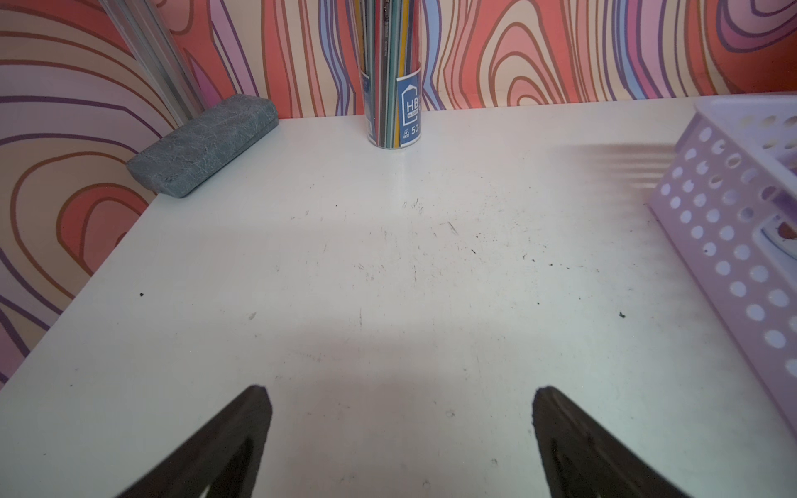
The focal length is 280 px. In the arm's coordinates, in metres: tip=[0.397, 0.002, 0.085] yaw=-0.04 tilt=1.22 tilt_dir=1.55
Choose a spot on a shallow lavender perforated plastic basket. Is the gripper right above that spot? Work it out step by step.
Shallow lavender perforated plastic basket: pixel (723, 204)
Where the gripper would land: (407, 446)
Error right in the image ≈ 0.207 m
Error up in the image ≈ 0.110 m
Image right, in the arm's axes = (cos(yaw), sin(yaw)) = (cos(-0.04), sin(-0.04)) = (0.999, -0.040)
Image up, in the arm's axes = (-sin(yaw), cos(yaw)) = (0.040, 0.999)
Move = error right × image right + error up × image up = 0.207 × (0.999, -0.040) + 0.110 × (0.040, 0.999) = (0.211, 0.102) m
Target = tip + move = (0.397, 0.002) + (0.211, 0.102) = (0.608, 0.104) m
Length of the move = √(0.211² + 0.102²) = 0.234 m
Lined up (within 0.02 m)? 0.234 ≥ 0.02, so no
